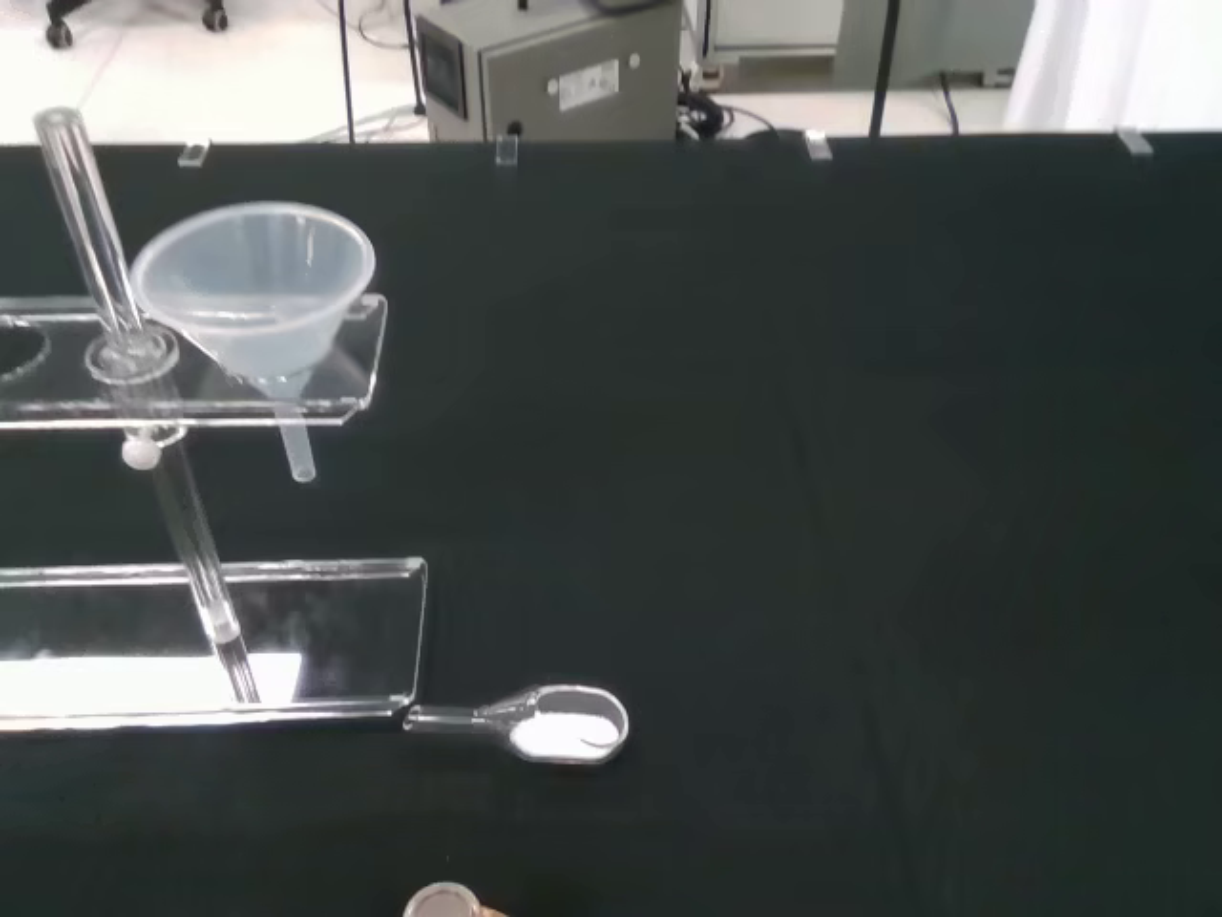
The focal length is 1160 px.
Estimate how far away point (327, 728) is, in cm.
56.3
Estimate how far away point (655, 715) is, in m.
0.572
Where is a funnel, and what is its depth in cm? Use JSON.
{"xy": [254, 287], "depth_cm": 47.9}
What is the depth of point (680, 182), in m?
0.968
